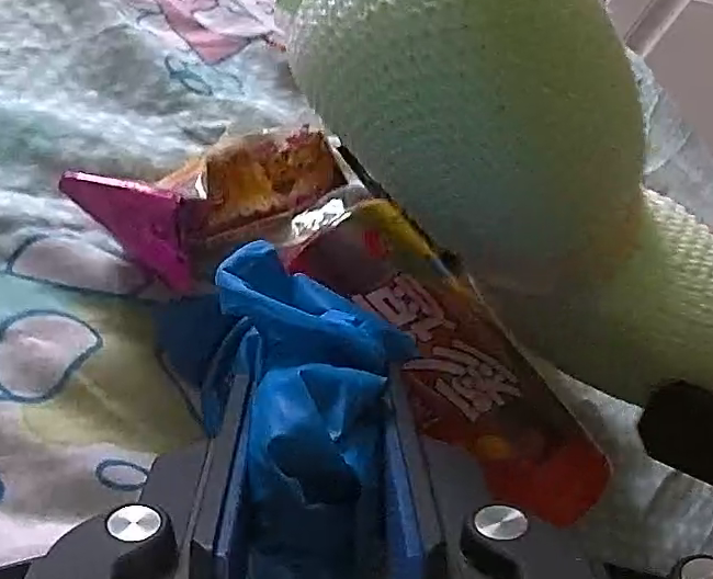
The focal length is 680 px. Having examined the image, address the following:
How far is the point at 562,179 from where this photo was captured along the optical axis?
11.1cm

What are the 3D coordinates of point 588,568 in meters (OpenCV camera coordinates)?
(0.028, 0.034, 0.073)

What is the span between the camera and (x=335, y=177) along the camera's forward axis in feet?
0.62

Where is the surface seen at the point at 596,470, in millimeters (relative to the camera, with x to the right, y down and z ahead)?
(56, 43, 147)

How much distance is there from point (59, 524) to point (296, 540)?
0.05m

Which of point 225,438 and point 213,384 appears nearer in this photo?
point 225,438

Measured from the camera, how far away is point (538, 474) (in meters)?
0.14

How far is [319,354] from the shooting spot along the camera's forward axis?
0.11 metres

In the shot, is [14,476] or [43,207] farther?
[43,207]

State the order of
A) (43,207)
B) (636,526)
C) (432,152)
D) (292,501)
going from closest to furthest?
(292,501) → (432,152) → (43,207) → (636,526)

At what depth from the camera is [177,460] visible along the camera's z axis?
0.09 metres

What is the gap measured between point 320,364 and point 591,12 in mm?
74

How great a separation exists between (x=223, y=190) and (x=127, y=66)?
0.195 ft

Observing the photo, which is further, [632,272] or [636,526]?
[636,526]

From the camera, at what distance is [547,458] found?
0.14 m

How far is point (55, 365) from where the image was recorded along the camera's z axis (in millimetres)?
128

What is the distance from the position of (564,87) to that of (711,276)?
0.170 feet

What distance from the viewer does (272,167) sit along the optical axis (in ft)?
0.59

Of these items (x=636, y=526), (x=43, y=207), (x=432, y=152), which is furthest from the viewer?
(x=636, y=526)

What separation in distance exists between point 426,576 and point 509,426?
7.5 centimetres

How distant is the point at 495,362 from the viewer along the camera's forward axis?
5.98 inches

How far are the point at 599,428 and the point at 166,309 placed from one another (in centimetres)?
12.8

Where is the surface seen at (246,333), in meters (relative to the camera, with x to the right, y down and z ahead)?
(-0.019, 0.008, 0.118)
